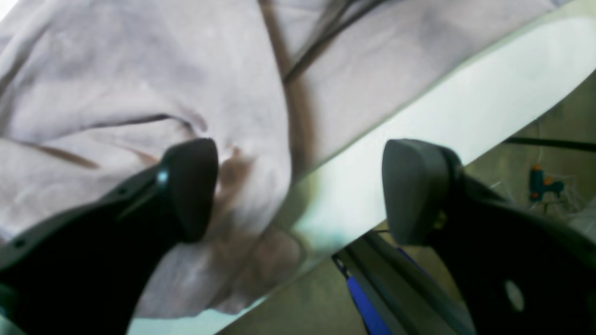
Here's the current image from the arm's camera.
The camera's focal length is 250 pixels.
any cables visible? Yes, past the white surface's edge
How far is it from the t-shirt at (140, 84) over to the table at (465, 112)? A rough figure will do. ~21 centimetres
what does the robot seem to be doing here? It looks like it's handling a piece of fabric, maybe to fold or flatten it.
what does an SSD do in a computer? Stores data long-term
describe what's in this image A crumpled greyish-mauve piece of fabric lies on a white surface, with two dark, blurry gripper fingers in front and some cables off past the edge.
